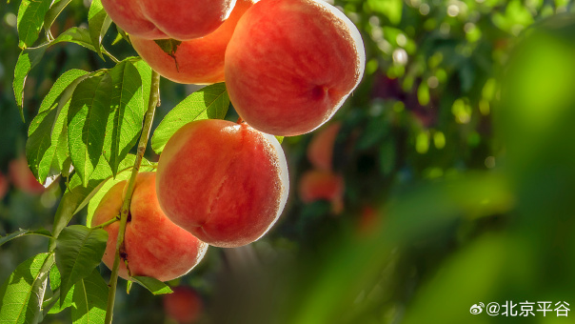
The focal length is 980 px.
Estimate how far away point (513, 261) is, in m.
0.265
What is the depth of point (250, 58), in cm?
52.3
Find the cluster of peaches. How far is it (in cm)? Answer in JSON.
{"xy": [208, 49], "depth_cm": 55.4}
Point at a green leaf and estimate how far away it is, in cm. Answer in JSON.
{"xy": [126, 109], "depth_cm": 60.0}
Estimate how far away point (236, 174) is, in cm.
56.3
